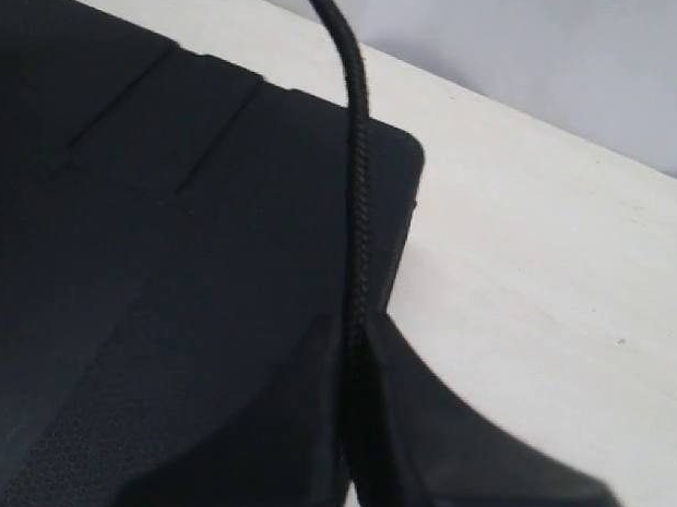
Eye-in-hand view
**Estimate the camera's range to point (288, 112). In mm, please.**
Looks like 209 millimeters.

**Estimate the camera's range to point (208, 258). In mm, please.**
Looks like 160 millimeters.

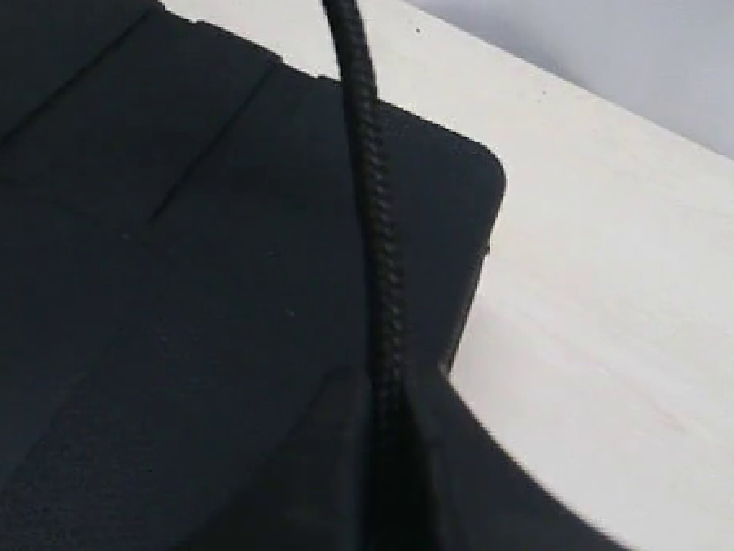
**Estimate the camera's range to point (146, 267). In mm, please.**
Looks like 168 millimeters.

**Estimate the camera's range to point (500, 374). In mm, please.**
Looks like 260 millimeters.

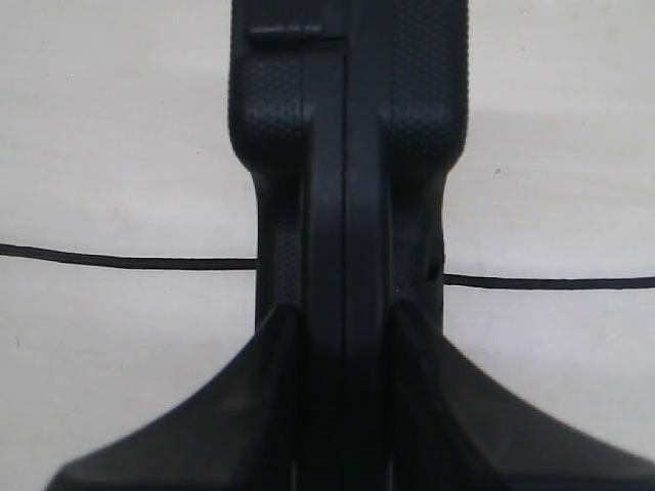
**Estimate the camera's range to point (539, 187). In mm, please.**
Looks like 325 millimeters.

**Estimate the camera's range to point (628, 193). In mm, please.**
Looks like 320 millimeters.

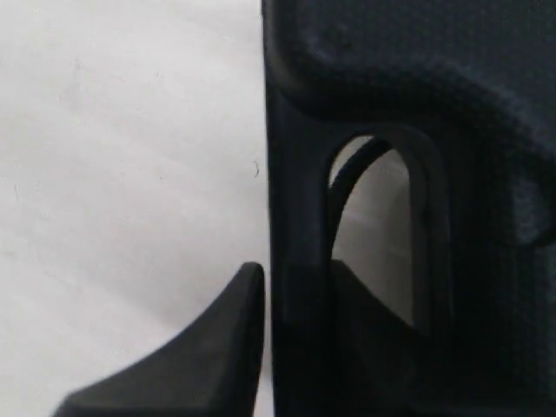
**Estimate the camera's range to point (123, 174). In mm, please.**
Looks like 225 millimeters.

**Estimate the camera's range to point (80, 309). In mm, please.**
Looks like 231 millimeters.

